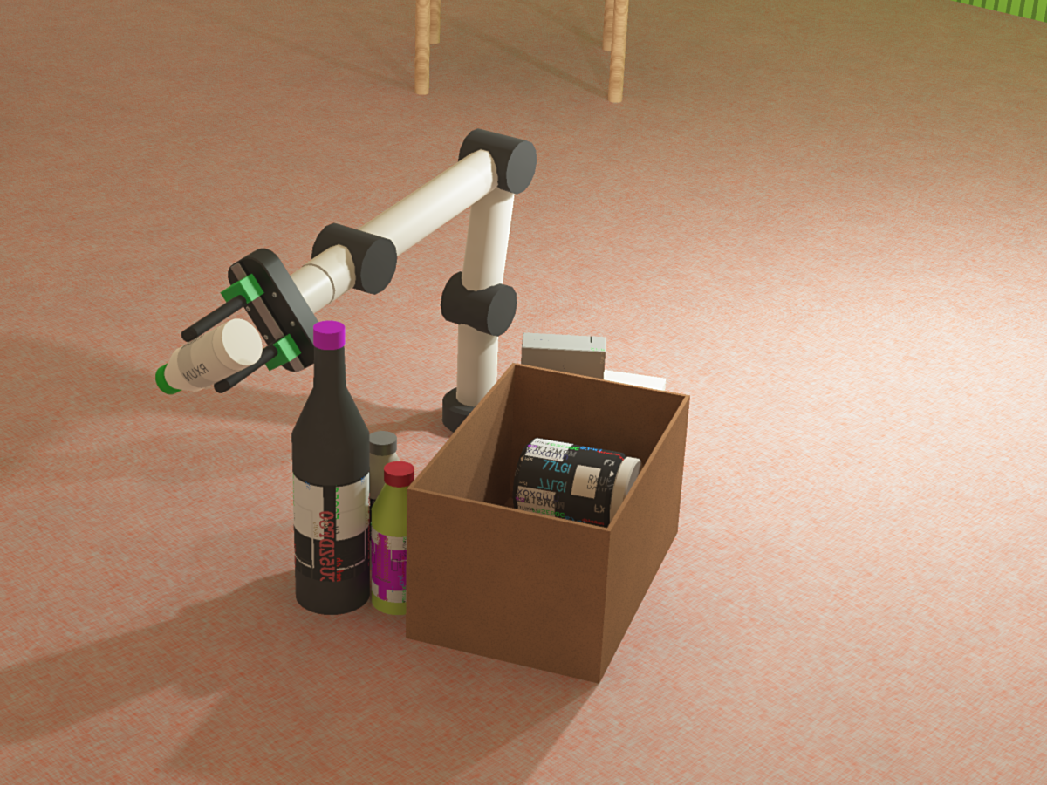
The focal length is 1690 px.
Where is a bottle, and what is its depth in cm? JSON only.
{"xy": [331, 487], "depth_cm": 163.8}
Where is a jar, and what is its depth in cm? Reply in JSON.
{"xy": [573, 481], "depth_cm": 176.2}
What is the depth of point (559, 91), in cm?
337.5
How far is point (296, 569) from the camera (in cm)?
170.7
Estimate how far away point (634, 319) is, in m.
2.388
